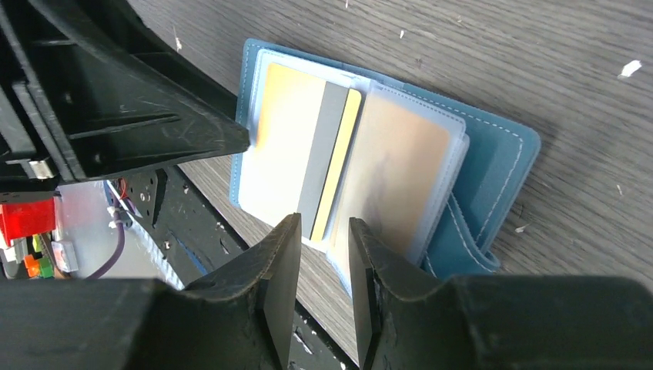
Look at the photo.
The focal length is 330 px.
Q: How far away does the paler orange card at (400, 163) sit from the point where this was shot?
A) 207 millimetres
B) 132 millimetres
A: B
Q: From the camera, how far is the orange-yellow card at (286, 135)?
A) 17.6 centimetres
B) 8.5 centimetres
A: A
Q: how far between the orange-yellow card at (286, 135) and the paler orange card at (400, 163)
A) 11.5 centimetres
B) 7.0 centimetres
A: B
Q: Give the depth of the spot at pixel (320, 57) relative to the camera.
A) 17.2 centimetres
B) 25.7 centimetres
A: A
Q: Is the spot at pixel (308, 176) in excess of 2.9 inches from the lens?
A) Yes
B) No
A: A
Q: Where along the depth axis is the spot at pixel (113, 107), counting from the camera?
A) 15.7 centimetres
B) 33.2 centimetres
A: A
